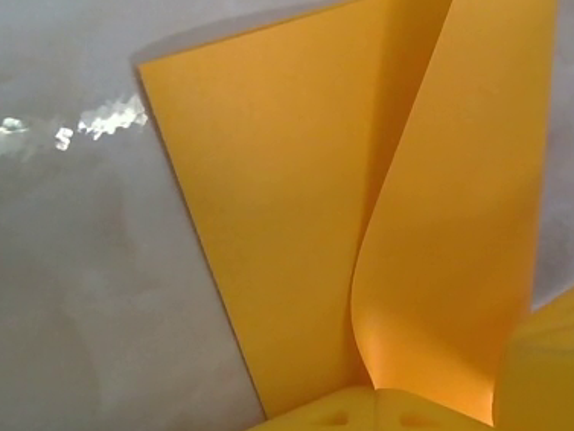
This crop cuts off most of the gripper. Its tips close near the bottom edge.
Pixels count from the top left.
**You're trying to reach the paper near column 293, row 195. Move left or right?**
left

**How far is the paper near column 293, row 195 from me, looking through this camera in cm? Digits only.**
8.2

